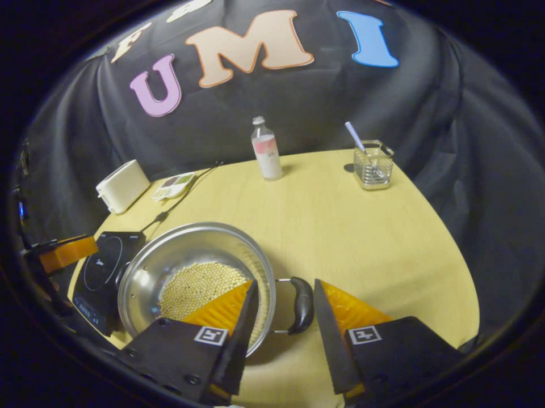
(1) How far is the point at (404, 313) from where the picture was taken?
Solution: 15.9 centimetres
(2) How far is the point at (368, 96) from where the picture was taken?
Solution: 42.8 centimetres
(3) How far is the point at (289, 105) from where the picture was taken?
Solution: 50.5 centimetres
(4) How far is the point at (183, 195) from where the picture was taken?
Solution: 56.4 centimetres
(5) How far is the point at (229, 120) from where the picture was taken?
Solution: 57.0 centimetres
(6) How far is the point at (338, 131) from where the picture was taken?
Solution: 55.3 centimetres
